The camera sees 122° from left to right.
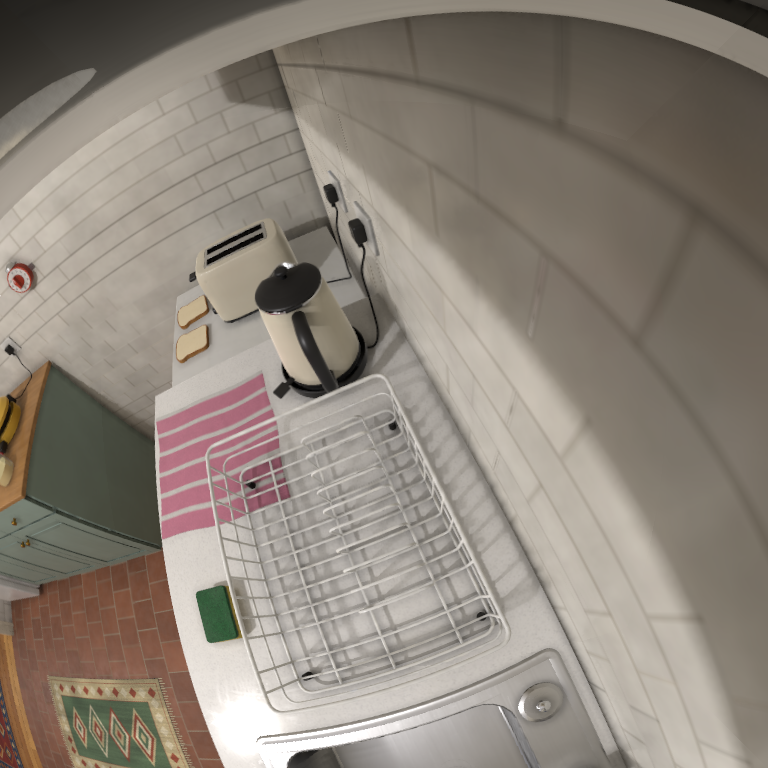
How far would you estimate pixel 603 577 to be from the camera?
244 mm

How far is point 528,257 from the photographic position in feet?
0.654

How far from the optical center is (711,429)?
0.105 metres

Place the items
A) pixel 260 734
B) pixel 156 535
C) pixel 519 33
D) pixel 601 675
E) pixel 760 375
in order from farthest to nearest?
pixel 156 535 > pixel 260 734 > pixel 601 675 > pixel 519 33 > pixel 760 375

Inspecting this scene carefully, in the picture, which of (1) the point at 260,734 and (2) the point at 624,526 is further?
(1) the point at 260,734

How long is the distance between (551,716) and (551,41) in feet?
2.240

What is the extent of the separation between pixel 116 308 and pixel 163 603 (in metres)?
1.398

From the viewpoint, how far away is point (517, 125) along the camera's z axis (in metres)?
0.143

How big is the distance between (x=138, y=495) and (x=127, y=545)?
0.831 feet

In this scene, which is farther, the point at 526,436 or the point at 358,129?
the point at 358,129

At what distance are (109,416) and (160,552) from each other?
0.740 meters

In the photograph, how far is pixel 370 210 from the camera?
0.540m

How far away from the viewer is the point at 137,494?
54.37 inches

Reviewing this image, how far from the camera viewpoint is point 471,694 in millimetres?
370

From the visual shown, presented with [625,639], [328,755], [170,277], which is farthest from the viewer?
[170,277]

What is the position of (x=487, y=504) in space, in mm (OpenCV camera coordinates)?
(163, 189, 529)

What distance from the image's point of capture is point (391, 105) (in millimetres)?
263

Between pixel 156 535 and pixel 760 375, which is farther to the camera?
pixel 156 535

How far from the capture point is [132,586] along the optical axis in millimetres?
1376

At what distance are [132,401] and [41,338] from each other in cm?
56.3

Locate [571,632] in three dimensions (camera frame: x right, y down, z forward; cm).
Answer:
(26.1, 34.6, 37.0)

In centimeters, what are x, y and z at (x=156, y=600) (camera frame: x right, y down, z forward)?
(-114.6, 109.1, 132.8)

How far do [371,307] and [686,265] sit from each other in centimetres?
70.7
